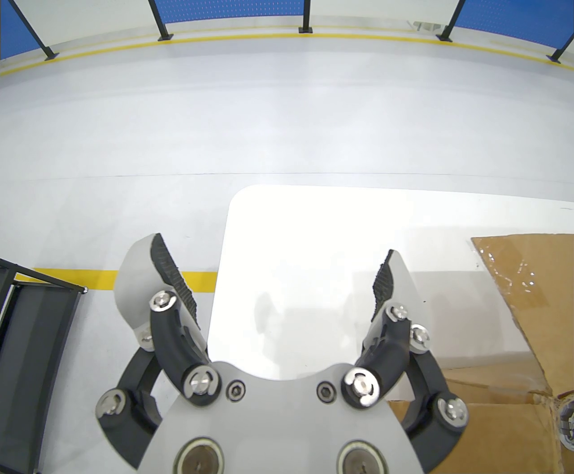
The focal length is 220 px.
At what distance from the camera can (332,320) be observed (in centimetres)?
27.9

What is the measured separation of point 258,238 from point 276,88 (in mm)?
1723

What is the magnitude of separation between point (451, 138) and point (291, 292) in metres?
1.74

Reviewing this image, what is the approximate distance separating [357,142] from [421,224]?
1.21 meters

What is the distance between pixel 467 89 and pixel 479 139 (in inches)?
24.39

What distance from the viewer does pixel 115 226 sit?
1121mm

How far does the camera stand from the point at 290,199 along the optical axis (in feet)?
1.18

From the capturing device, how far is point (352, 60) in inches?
69.65

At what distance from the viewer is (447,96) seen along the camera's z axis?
5.121 ft

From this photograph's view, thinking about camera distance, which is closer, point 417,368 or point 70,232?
point 417,368

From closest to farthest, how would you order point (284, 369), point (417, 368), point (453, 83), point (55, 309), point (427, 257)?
point (417, 368) → point (284, 369) → point (427, 257) → point (55, 309) → point (453, 83)

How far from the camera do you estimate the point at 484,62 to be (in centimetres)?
182.0

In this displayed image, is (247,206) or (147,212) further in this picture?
(147,212)

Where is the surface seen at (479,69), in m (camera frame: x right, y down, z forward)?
(1.831, -1.561, 1.751)

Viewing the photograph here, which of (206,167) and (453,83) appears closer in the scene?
(206,167)

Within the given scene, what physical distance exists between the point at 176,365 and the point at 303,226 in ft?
0.94

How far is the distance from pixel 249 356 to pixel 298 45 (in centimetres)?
253.7

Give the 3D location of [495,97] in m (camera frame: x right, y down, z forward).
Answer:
(1.771, -1.176, 1.579)

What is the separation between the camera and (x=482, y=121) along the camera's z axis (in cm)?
144.3

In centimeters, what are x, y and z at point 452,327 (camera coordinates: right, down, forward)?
(22.9, 11.4, 27.2)

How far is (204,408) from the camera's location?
55 millimetres

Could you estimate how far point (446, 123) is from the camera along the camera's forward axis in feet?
4.70

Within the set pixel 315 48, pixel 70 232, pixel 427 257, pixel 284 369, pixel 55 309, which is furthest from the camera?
pixel 315 48
